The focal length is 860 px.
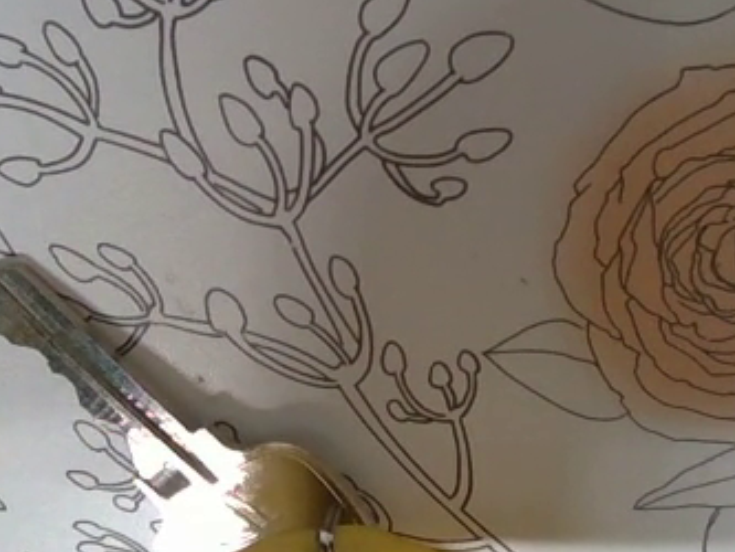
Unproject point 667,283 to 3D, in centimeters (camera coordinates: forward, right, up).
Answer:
(8.7, 3.0, -0.1)

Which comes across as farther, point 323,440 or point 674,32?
point 323,440

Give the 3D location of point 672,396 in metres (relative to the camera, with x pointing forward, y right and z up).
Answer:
(0.092, 0.032, -0.012)

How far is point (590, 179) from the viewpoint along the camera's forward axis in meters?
0.084

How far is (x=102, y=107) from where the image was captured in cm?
8.5

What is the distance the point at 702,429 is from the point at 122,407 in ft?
0.209

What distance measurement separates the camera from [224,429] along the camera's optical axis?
0.324 ft

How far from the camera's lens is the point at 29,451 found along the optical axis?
103 millimetres

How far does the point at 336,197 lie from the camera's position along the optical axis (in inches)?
3.41

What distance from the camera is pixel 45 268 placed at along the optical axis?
9.3 cm

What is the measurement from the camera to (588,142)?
0.270 ft

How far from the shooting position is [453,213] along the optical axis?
0.086 meters

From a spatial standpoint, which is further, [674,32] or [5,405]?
[5,405]

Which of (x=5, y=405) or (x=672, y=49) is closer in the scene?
(x=672, y=49)

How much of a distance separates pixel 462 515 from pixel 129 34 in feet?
0.210

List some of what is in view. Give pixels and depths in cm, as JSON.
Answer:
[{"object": "yellow-headed key", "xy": [82, 361], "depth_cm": 9.7}]

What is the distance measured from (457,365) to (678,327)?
2.3cm

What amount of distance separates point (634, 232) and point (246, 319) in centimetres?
4.1
